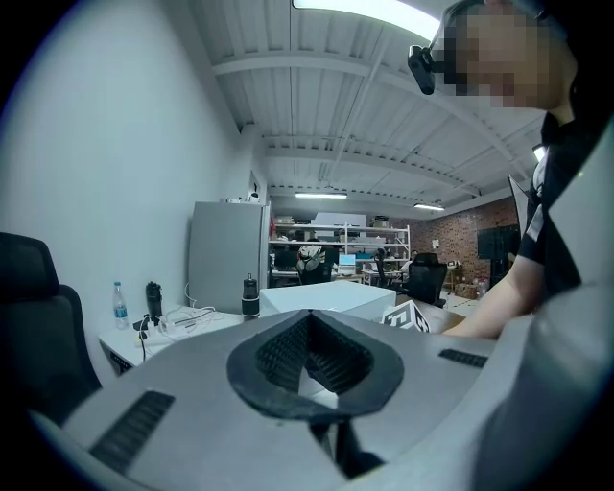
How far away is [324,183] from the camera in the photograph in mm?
3519

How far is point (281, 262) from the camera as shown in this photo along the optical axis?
3289 millimetres

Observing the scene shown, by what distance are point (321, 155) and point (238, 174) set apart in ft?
4.633

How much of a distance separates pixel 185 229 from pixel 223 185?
0.721 metres

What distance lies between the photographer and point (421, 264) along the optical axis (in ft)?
5.236

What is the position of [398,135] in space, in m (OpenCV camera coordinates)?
(1.370, -1.561, 1.686)

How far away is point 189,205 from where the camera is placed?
912mm

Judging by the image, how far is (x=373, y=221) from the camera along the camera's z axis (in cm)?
384.8

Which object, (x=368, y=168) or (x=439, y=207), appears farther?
(x=439, y=207)

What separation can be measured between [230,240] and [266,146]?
6.664 feet

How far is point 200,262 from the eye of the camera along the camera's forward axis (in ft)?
2.755

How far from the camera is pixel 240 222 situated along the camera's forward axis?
36.53 inches

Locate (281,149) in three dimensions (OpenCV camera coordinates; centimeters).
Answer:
(-43.2, -152.3, 219.3)

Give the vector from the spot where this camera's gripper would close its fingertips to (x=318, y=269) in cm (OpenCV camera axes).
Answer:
(12.9, 33.6, 170.8)

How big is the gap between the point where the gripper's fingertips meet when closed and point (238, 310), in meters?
0.989

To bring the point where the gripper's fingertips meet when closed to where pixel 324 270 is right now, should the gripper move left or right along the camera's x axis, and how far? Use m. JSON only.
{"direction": "right", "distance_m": 0.211}

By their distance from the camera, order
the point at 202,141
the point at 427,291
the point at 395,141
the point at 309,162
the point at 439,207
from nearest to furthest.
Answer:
the point at 202,141 < the point at 427,291 < the point at 395,141 < the point at 309,162 < the point at 439,207

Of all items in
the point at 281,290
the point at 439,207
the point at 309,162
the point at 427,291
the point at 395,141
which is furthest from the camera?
the point at 439,207

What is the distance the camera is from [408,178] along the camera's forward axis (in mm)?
2821

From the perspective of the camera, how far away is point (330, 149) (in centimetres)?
223.9

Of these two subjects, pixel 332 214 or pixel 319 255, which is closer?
pixel 319 255

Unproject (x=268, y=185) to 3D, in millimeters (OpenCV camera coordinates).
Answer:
(-1046, -1445, 3678)

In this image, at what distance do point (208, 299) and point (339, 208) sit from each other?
384.2cm

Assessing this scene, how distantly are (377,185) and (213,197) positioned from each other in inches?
140.66

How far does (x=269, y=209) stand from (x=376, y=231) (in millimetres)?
3558

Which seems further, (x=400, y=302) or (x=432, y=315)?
(x=400, y=302)

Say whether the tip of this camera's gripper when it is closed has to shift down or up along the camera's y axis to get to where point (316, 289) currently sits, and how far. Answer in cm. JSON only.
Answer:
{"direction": "down", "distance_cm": 15.4}
